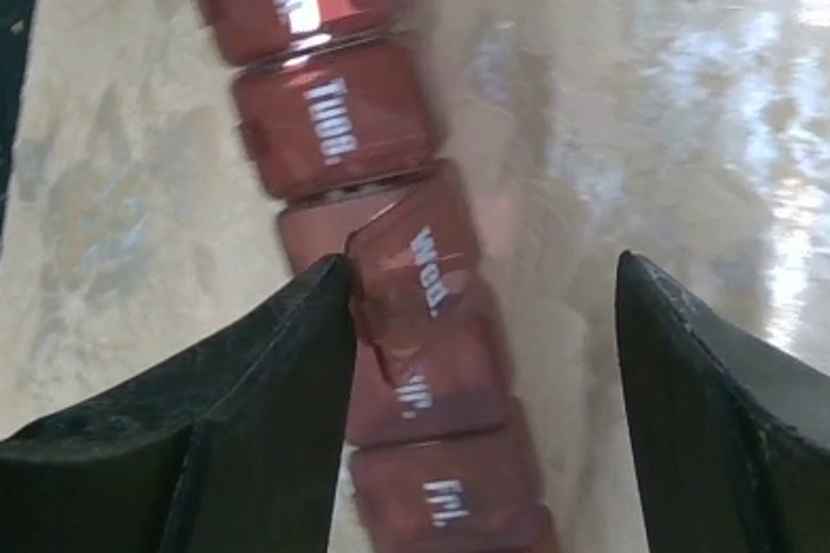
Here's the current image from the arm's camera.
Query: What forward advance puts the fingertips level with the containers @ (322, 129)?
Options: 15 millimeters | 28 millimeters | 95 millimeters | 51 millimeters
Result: 28 millimeters
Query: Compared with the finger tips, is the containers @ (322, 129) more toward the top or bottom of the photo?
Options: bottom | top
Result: top
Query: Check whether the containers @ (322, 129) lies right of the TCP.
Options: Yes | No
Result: No
